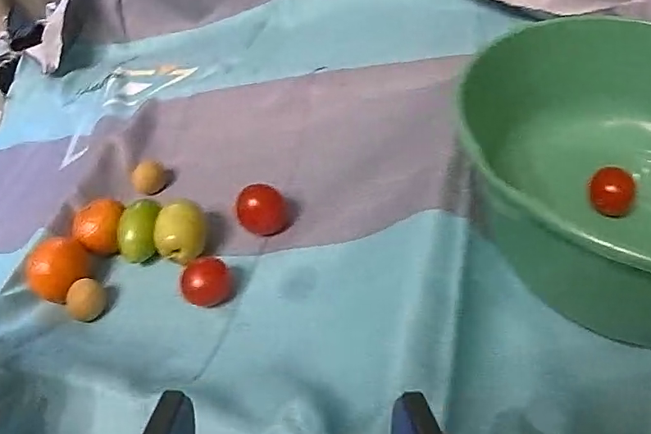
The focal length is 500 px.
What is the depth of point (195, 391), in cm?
22.5
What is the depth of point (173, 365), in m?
0.26
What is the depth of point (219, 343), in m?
0.26
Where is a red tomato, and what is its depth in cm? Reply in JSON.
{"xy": [261, 210], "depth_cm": 29.2}
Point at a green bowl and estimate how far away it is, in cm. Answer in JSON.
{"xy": [562, 110], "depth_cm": 27.3}
